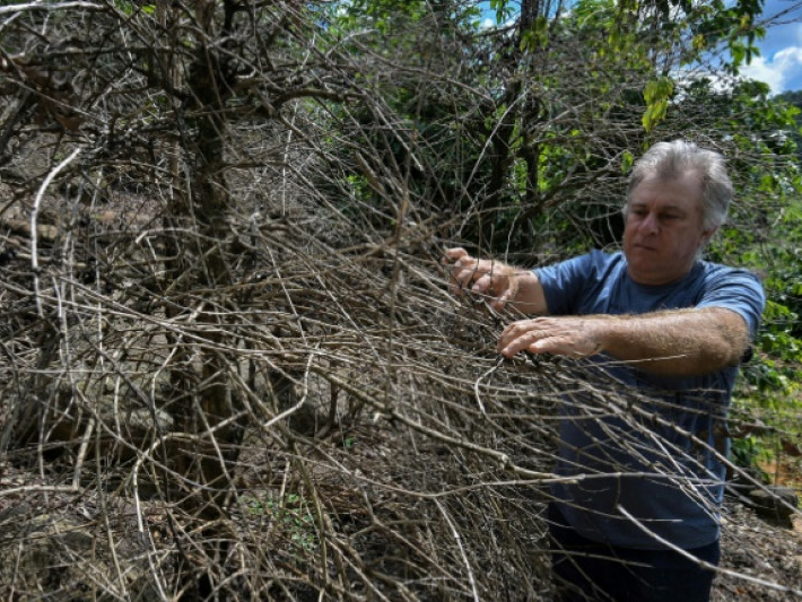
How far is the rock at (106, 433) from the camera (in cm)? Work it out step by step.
Edges: (11, 424), (171, 420)
Actual size ~ 34.0 cm
Size in pixels = sqrt((171 - 11)**2 + (424 - 420)**2) = 160 px
Focal length ~ 700 px
Distance from the camera = focal length * actual size / size in pixels = 700 * 34.0 / 160 = 148.8 cm
